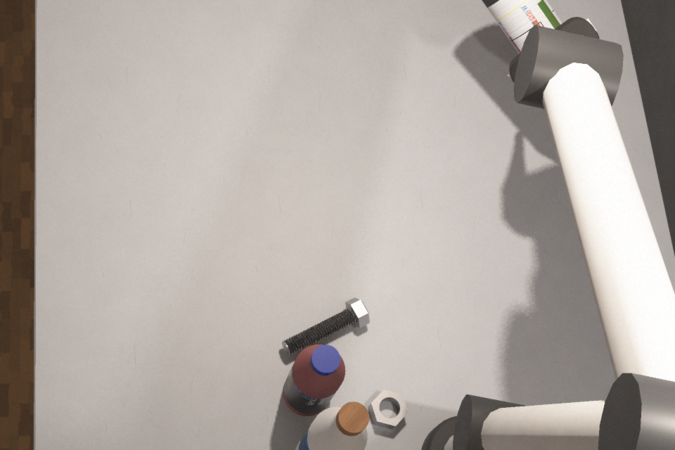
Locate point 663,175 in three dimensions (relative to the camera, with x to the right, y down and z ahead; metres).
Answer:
(0.429, -0.065, 1.459)

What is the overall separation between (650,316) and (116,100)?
32.75 inches

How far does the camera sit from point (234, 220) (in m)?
1.360

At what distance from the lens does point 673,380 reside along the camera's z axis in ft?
2.359

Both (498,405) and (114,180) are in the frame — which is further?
(114,180)

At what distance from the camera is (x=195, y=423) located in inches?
49.75

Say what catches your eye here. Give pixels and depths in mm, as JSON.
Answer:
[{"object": "nut", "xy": [396, 401], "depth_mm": 1294}, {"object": "bolt", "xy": [329, 326], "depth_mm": 1306}]

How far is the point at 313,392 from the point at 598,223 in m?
0.448

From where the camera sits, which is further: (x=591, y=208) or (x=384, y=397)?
(x=384, y=397)

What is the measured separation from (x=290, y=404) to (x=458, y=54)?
0.537 m

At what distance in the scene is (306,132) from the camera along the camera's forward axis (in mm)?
1418

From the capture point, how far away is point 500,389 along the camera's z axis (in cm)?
133.4

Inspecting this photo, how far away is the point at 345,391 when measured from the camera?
4.278 ft

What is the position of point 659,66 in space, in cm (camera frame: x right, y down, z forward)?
(42.4, -20.9, 146.2)

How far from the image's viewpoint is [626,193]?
85.4 centimetres

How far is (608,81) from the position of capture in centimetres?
98.0

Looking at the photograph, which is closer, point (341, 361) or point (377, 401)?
point (341, 361)

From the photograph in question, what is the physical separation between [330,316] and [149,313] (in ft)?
0.704
